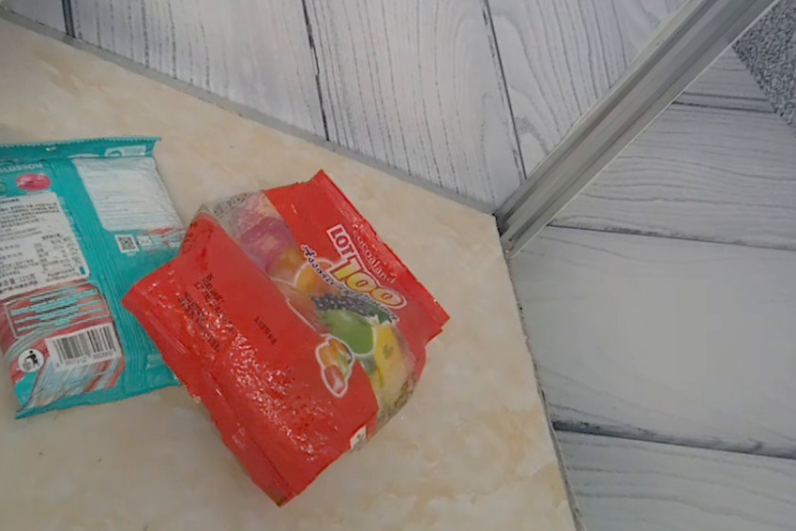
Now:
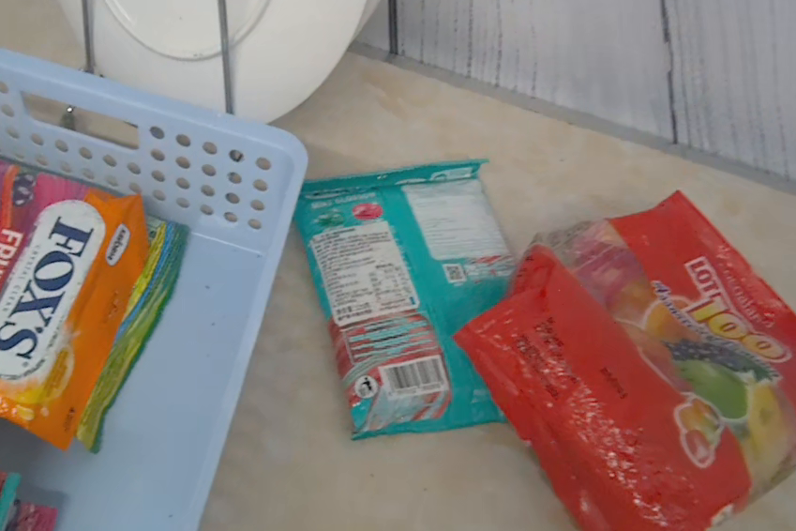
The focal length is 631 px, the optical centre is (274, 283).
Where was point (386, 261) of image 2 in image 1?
[54, 231]
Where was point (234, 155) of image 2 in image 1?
out of view
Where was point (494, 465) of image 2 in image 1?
[169, 428]
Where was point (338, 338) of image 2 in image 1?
[0, 312]
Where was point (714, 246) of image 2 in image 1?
[349, 216]
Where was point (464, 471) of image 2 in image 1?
[139, 437]
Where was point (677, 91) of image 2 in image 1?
[323, 91]
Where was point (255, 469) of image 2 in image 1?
out of view
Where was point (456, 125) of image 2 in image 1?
[134, 108]
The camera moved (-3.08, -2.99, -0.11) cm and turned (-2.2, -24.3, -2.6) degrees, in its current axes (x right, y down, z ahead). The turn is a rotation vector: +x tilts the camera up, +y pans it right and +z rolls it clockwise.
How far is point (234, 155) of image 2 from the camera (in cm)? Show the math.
Same point in image 1: out of view, so can't triangulate
Depth by eye ~ 33.0 cm
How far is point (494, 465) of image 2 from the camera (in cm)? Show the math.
Same point in image 1: (169, 428)
Lens distortion: small, but non-square pixels can throw off triangulation
Depth by eye ~ 33.0 cm
